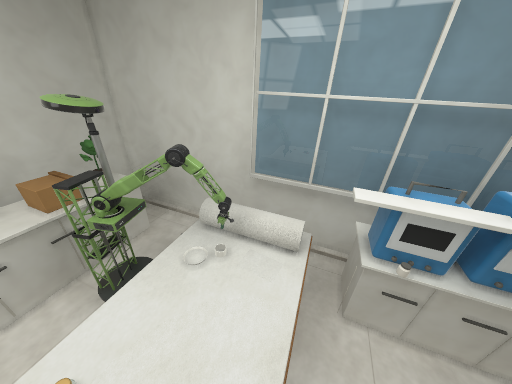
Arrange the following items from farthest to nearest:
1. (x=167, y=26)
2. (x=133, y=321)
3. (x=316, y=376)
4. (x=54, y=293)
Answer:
(x=167, y=26)
(x=54, y=293)
(x=316, y=376)
(x=133, y=321)

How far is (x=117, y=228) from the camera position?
1.38 metres

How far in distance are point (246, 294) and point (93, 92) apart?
334.1 cm

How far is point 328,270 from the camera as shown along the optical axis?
2309mm

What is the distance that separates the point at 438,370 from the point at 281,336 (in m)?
1.54

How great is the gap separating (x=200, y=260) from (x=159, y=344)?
1.781ft

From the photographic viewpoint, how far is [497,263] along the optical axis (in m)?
1.23

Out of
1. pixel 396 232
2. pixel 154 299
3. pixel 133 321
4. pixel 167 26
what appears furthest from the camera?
pixel 167 26

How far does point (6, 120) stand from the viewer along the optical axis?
200.3 centimetres

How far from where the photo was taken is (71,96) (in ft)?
4.13

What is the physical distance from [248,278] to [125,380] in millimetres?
745

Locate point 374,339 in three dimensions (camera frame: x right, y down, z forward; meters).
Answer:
(1.043, 1.299, 1.676)

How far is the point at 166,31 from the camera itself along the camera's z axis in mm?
2175

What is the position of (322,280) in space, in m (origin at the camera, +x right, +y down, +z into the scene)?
(0.762, 1.014, 2.181)

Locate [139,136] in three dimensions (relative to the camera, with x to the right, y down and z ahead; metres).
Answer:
(-1.847, -0.880, 3.019)

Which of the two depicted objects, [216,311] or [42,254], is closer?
[216,311]

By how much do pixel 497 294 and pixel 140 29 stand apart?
162.07 inches

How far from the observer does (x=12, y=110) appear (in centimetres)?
202.6

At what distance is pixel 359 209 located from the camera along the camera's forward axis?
224.4 cm

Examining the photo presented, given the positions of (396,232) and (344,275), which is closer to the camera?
(396,232)

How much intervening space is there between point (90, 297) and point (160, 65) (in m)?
2.71

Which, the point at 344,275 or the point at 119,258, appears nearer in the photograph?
the point at 344,275

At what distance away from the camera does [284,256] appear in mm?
1508
